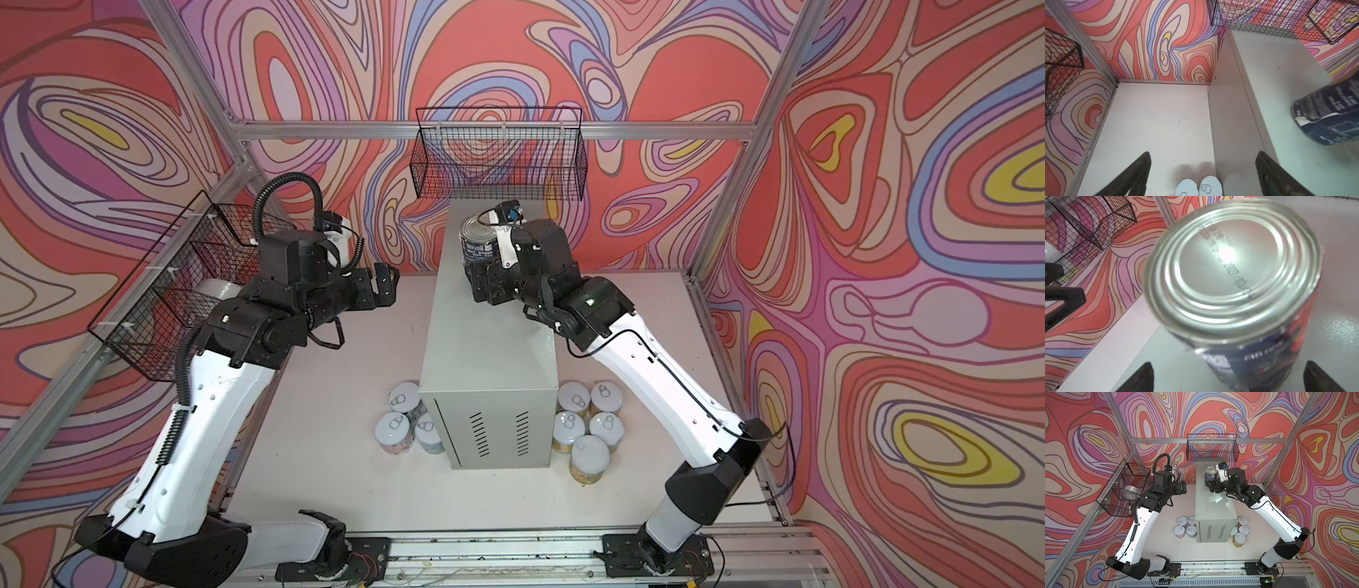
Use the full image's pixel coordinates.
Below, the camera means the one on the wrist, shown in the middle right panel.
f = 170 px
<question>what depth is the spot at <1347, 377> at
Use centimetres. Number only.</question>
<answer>12.0</answer>
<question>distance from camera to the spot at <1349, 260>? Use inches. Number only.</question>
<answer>6.4</answer>
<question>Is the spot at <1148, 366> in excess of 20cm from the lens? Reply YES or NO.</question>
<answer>NO.</answer>
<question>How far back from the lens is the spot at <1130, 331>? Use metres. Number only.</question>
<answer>0.666</answer>
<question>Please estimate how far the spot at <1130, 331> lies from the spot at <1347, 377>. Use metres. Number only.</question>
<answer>0.649</answer>
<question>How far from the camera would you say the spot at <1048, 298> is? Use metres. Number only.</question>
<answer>0.163</answer>
